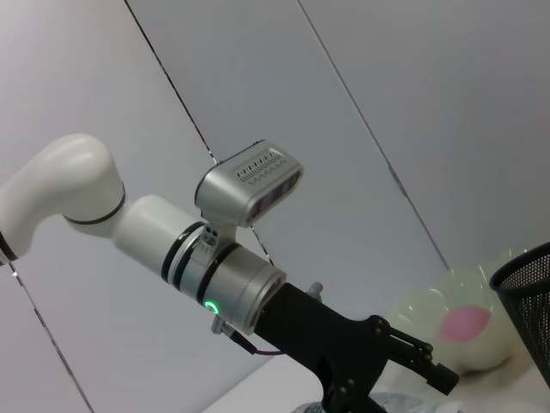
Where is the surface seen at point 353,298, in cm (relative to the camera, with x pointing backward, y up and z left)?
(-87.3, -15.3, -12.3)

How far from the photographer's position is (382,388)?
584 millimetres

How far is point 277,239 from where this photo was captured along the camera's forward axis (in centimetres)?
97.3

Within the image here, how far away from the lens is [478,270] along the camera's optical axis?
0.638m

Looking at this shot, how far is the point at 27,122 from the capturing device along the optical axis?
87.5 centimetres

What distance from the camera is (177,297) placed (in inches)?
36.12

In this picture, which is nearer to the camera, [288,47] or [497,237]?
[497,237]

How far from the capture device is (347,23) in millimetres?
644

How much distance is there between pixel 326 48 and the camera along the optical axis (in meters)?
0.687

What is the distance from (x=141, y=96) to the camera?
3.228 feet

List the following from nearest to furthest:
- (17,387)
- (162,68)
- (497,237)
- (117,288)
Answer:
(497,237) → (17,387) → (117,288) → (162,68)

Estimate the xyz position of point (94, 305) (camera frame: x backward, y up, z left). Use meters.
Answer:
(-0.853, -0.158, 0.302)

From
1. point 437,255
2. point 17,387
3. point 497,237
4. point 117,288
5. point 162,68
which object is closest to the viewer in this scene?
point 497,237

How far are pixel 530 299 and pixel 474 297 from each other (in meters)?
0.294

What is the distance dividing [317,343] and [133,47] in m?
0.814

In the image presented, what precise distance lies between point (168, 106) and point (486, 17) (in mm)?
644

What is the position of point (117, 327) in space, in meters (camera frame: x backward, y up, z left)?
(-0.860, -0.196, 0.268)

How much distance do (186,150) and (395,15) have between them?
523mm

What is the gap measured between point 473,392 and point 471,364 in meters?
0.026

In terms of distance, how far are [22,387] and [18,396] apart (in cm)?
1.3

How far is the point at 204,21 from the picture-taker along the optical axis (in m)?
0.860

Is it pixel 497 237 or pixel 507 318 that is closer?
pixel 507 318
